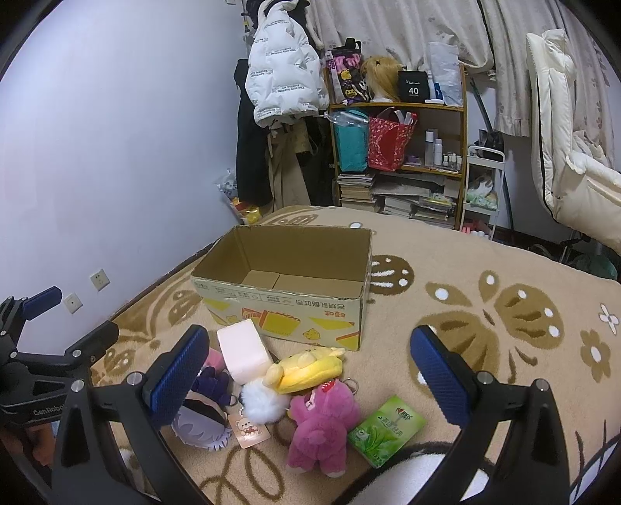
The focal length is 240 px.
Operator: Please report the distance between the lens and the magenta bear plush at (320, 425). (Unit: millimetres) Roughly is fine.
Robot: 197
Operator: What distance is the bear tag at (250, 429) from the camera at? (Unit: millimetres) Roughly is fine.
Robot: 230
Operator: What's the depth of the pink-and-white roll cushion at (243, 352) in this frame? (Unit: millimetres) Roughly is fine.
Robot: 256
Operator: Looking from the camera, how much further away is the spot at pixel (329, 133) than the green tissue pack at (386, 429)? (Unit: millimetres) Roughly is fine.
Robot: 1084
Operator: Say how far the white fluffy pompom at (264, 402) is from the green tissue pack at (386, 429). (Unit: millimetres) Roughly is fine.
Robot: 138
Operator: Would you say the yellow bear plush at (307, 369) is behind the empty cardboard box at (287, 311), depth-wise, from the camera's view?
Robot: No.
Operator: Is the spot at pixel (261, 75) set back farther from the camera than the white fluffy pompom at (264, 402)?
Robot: Yes.
